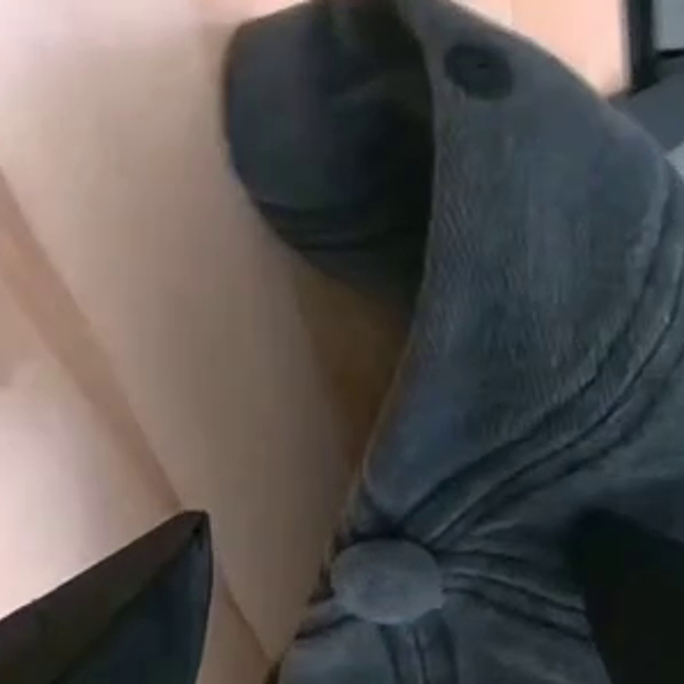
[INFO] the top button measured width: 1.6 centimeters
